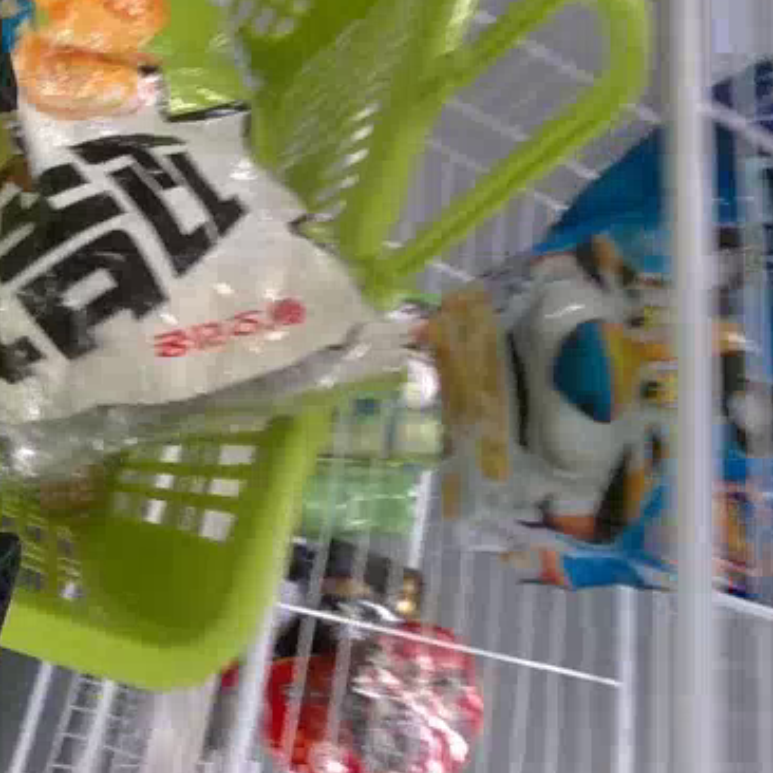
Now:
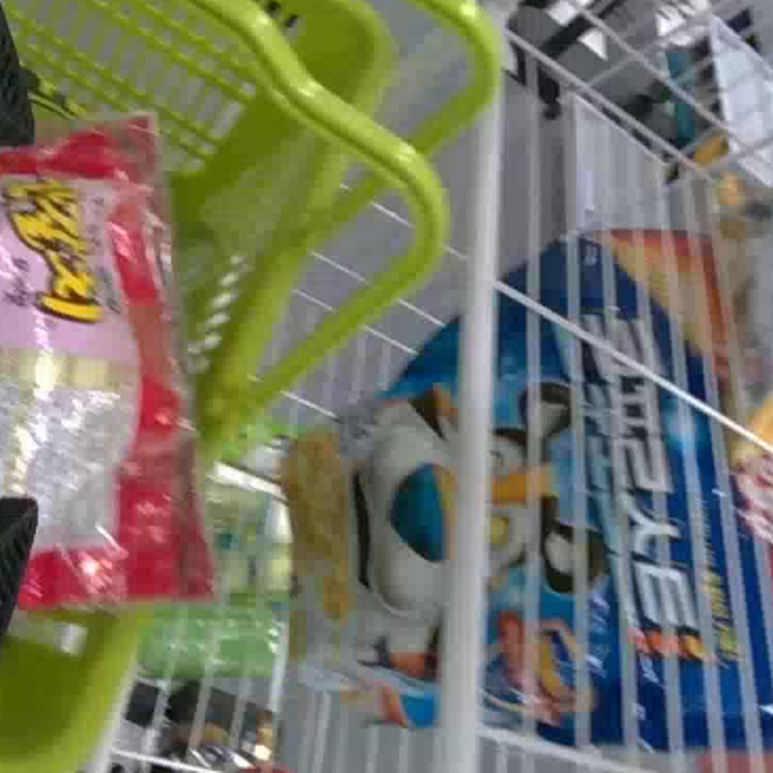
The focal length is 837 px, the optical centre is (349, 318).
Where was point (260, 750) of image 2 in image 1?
[403, 606]
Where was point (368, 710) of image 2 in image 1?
[526, 570]
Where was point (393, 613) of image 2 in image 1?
[558, 475]
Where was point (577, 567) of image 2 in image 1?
[761, 426]
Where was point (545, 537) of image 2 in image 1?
[729, 396]
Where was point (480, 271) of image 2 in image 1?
[683, 93]
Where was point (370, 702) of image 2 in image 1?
[529, 562]
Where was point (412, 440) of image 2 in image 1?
[574, 295]
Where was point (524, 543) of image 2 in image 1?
hidden
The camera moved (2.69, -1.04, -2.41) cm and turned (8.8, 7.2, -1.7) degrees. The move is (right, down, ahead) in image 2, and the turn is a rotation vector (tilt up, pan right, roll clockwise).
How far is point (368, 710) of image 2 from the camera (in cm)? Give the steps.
Match in image 1: (526, 570)
Lens distortion: small
With the camera's turn undone = (526, 570) rotated by (-8.8, -7.2, 1.7) degrees = (416, 716)
Shift in x = 416 − 368 = 48 px
Pixels from centre = 416 − 349 = 67 px
Depth = (focal length × move right − pixels from centre × move ahead) ÷ shift = (837 × 2.69 − 67 × (-2.41)) ÷ 48 = (2251.53 − (-161.47)) ÷ 48 = 2413 ÷ 48 = 50.3 cm
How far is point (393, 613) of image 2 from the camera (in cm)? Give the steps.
Match in image 1: (558, 475)
Lens distortion: small
With the camera's turn undone = (558, 475) rotated by (-8.8, -7.2, 1.7) degrees = (449, 613)
Shift in x = 449 − 393 = 56 px
Pixels from centre = 449 − 349 = 100 px
Depth = (focal length × move right − pixels from centre × move ahead) ÷ shift = (837 × 2.69 − 100 × (-2.41)) ÷ 56 = (2251.53 − (-241)) ÷ 56 = 2492.53 ÷ 56 = 44.5 cm
